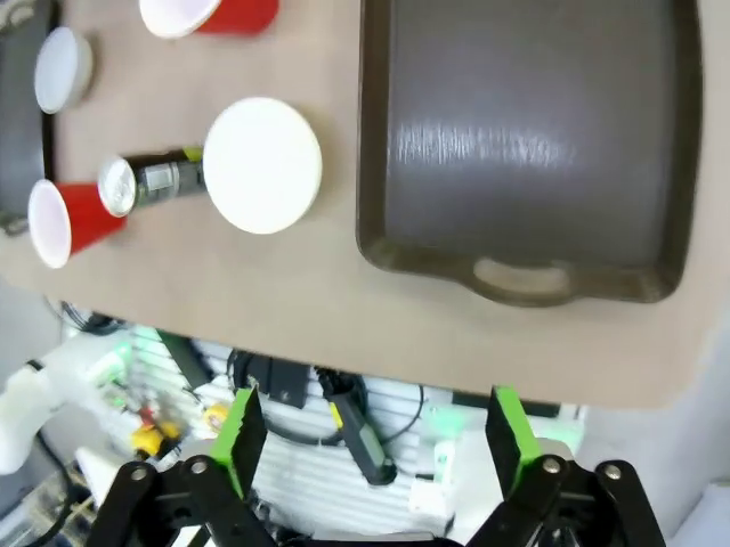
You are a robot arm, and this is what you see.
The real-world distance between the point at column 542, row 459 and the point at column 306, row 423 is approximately 24.0 inches.
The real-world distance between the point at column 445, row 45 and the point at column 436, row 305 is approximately 9.2 inches.
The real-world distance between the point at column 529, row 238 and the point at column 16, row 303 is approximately 86.2 inches.
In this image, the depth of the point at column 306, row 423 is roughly 26.0 inches.
